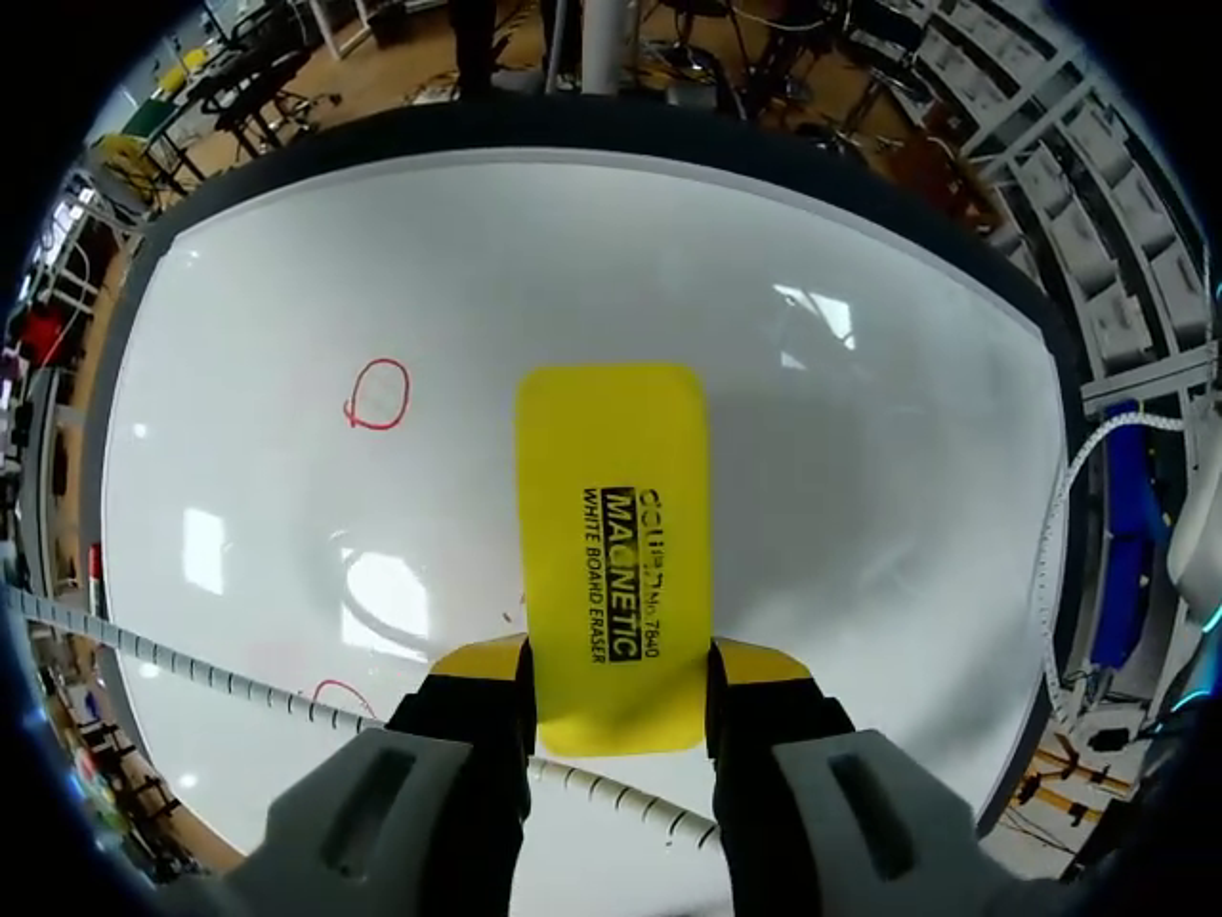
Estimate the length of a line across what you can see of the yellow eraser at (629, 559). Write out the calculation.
Real size ≈ 4.4 cm
Edge pixels: (523, 562), (708, 557)
Size in pixels = sqrt((708 - 523)^2 + (562 - 557)^2) = 185 px
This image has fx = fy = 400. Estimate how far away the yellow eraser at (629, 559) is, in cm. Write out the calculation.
Distance = focal length * real size / size in pixels = 400 * 4.4 / 185 = 9.5 cm
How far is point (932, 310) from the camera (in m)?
0.18
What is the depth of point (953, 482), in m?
0.17
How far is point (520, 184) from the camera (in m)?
0.17
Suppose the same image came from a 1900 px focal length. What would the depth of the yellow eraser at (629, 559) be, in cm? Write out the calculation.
Distance = focal length * real size / size in pixels = 1900 * 4.4 / 185 = 45.2 cm
